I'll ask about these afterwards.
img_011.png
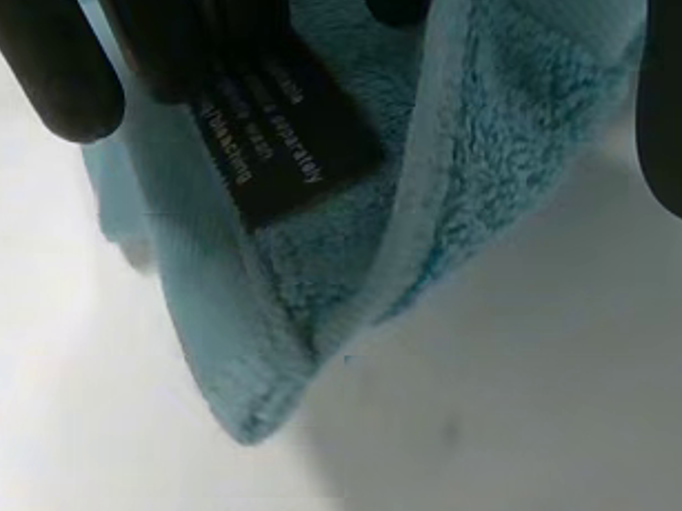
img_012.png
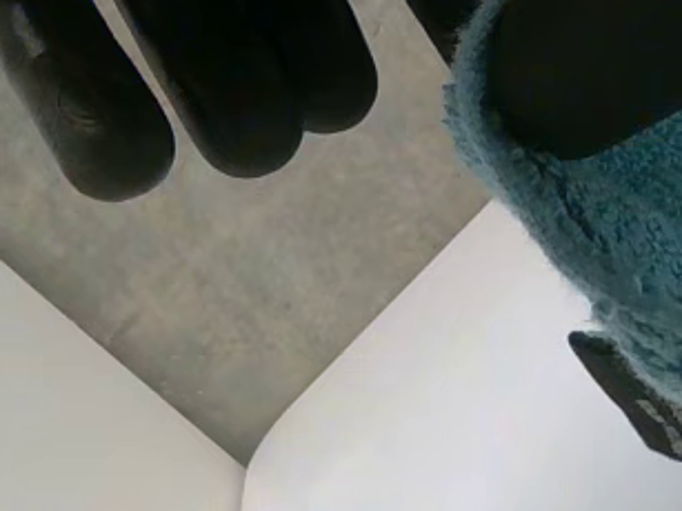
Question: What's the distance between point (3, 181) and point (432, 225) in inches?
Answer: Roughly 12.7 in.

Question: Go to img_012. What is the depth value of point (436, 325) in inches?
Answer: That's 22.2 in.

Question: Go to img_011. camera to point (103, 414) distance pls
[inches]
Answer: It's roughly 11.4 in from the lens.

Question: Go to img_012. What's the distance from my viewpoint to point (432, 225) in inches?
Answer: Somewhere near 26.2 in.

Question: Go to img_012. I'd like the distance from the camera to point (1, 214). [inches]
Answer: Somewhere near 25.6 in.

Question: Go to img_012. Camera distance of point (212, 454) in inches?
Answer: Close to 26.1 in.

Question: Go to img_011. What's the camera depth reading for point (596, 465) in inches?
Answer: Maybe 8.5 in.

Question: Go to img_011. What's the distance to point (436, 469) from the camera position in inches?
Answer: 9.1 in from the camera.

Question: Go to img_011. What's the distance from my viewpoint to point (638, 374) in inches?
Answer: Point (638, 374) sits about 8.7 in away.

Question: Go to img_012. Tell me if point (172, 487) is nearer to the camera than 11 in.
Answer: Nope

